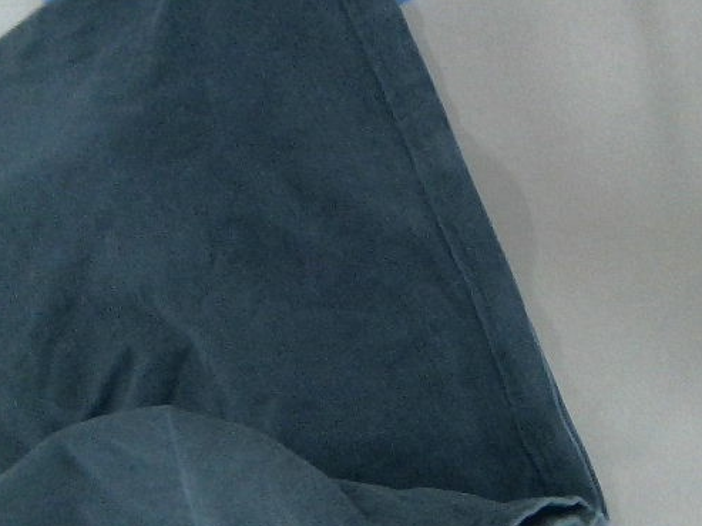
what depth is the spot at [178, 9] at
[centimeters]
30.9 cm
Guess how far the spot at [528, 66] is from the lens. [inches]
11.2 in
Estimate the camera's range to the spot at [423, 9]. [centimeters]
28.9 cm
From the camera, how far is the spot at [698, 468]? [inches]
12.1 in
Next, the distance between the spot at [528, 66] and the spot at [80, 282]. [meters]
0.259 m
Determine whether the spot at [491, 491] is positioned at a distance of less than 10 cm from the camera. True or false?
false
